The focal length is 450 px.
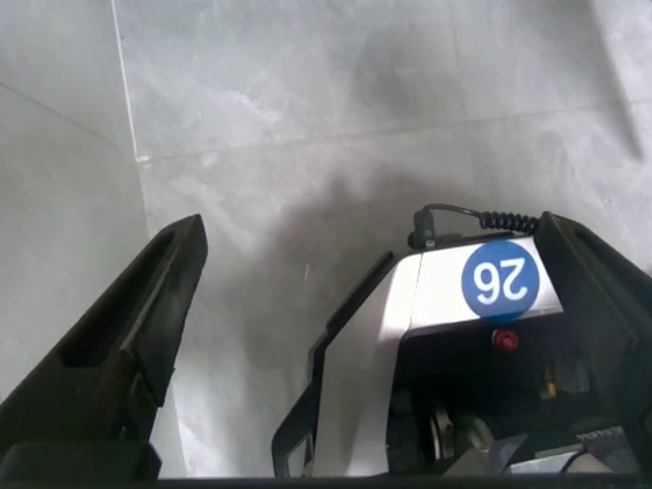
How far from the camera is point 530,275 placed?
1.700 feet

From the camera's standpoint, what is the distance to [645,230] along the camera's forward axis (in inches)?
31.22

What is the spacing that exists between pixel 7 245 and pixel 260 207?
41.1 centimetres

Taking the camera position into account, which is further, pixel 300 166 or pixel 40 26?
pixel 300 166

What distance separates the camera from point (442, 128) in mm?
777

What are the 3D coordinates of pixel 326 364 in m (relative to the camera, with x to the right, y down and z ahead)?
(0.000, 0.143, 0.529)

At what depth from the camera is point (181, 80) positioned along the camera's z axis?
0.754 meters

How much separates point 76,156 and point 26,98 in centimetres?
10.1

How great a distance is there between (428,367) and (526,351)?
0.119 meters

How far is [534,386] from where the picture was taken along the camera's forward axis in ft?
1.704

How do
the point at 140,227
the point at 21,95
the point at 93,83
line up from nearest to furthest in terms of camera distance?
the point at 21,95
the point at 93,83
the point at 140,227

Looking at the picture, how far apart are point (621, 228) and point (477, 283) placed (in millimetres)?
458

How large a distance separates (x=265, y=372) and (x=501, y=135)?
0.587 meters

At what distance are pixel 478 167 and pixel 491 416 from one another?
432mm

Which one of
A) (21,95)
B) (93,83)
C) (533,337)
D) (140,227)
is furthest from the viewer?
(140,227)

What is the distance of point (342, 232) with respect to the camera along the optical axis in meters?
0.762

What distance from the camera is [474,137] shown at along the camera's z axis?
2.557 ft

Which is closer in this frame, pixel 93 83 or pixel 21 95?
pixel 21 95

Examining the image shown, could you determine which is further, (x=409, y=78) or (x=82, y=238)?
(x=409, y=78)

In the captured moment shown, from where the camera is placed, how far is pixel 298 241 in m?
0.760

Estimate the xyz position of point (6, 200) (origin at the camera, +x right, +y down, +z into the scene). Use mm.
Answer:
(-283, -39, 399)

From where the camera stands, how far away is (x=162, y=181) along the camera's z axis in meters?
0.753

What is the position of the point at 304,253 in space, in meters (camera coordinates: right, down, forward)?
(-0.038, 0.015, 0.759)
